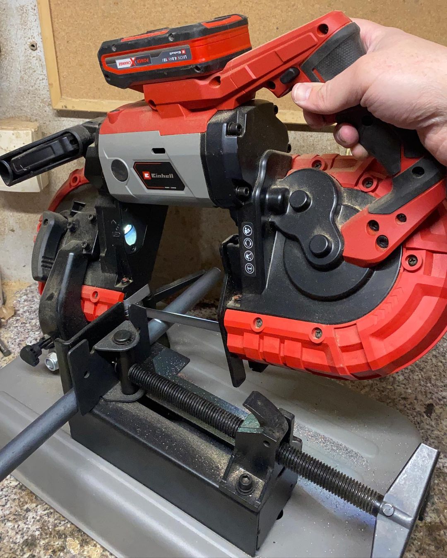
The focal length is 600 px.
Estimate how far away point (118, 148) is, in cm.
48.1
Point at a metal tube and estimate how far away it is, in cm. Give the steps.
Location: (184, 302)
Opposite edges: (149, 336), (219, 269)
Size in pixels = sqrt((219 - 149)^2 + (336 - 269)^2) = 97 px
Real size: about 9.3 cm
Distance from the camera = focal length * real size / size in pixels = 600 * 9.3 / 97 = 57.5 cm
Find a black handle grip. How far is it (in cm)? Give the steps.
Location: (373, 127)
Opposite edges: (327, 41), (417, 194)
Size in pixels = sqrt((417 - 327)^2 + (194 - 41)^2) = 178 px
Real size: about 12.0 cm
Distance from the camera = focal length * real size / size in pixels = 600 * 12.0 / 178 = 40.4 cm
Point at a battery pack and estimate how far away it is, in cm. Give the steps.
Location: (174, 52)
Opposite edges: (101, 68), (248, 35)
Size in pixels = sqrt((248 - 101)^2 + (68 - 35)^2) = 151 px
Real size: about 11.0 cm
Distance from the camera = focal length * real size / size in pixels = 600 * 11.0 / 151 = 43.7 cm
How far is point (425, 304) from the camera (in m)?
0.40
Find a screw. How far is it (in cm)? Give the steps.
Location: (282, 451)
Opposite edges: (130, 369), (378, 507)
Size in pixels = sqrt((378 - 130)^2 + (507 - 369)^2) = 284 px
Real size: about 18.7 cm
Distance from the camera = focal length * real size / size in pixels = 600 * 18.7 / 284 = 39.5 cm
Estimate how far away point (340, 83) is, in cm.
39.3
